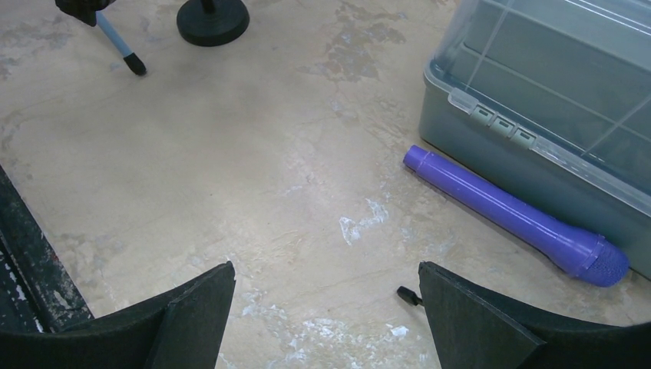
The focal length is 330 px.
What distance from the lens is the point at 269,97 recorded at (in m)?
0.45

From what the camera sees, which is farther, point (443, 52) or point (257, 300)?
point (257, 300)

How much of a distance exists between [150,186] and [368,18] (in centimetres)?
40.4

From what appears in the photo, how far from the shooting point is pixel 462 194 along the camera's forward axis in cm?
36.2

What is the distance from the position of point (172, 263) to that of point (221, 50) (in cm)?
31.8

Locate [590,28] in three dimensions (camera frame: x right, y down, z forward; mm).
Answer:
(173, -106, 219)

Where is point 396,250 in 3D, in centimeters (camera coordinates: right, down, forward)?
(6.9, 6.6, 35.5)

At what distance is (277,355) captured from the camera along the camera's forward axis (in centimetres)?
31.0

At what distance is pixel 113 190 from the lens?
389mm

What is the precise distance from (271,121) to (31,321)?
0.32 metres

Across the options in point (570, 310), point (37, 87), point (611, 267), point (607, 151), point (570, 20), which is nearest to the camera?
point (570, 20)

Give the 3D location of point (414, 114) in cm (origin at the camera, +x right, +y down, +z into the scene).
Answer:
(10.9, -9.7, 43.7)

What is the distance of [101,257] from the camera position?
352mm

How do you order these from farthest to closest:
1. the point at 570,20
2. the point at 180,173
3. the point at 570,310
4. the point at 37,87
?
1. the point at 37,87
2. the point at 180,173
3. the point at 570,310
4. the point at 570,20

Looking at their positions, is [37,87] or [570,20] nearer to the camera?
[570,20]

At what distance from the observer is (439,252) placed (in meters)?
0.35

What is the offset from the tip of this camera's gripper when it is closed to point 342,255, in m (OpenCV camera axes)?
(0.014, 0.035, 0.206)

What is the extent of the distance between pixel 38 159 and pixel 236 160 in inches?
9.74

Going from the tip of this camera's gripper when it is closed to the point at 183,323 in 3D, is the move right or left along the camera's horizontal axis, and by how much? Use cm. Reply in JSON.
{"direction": "left", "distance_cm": 3.9}

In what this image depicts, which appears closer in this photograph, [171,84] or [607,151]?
[607,151]

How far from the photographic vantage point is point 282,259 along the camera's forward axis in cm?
35.1

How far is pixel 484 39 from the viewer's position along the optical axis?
26.6 cm

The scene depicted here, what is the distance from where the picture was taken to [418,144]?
1.362 feet

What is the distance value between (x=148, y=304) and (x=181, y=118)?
39.4 centimetres

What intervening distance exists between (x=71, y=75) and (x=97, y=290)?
32.5 cm

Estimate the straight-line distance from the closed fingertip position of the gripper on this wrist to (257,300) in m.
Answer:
0.21

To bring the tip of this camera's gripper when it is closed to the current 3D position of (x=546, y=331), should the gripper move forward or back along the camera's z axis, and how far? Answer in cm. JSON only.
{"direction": "back", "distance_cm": 8.4}
